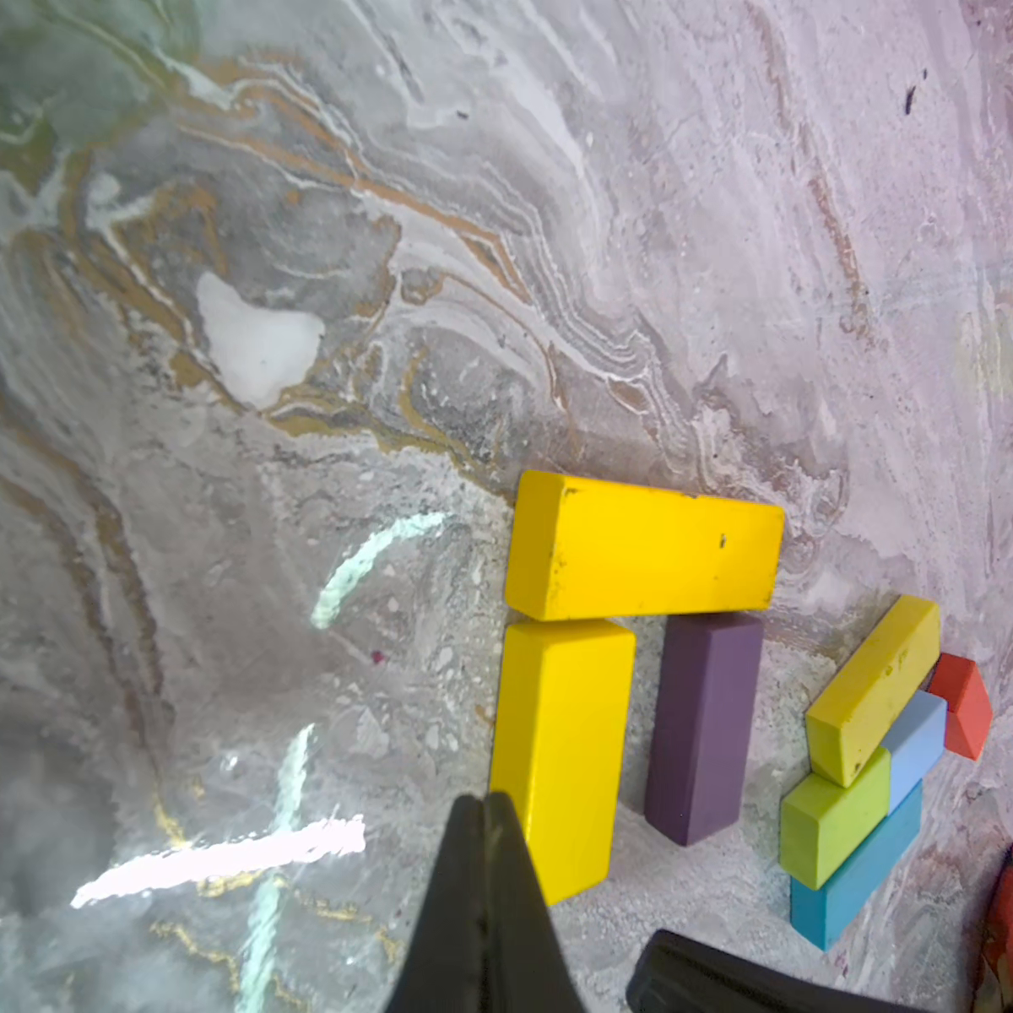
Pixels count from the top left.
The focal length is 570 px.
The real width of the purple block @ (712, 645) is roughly 3.0 centimetres.
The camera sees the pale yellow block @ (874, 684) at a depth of 22.6 centimetres.
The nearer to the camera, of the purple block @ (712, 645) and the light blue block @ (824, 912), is the purple block.
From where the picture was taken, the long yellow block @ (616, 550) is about 13.1 centimetres away.
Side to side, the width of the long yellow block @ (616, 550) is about 2.9 centimetres.
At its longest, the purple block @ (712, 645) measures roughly 6.2 centimetres.
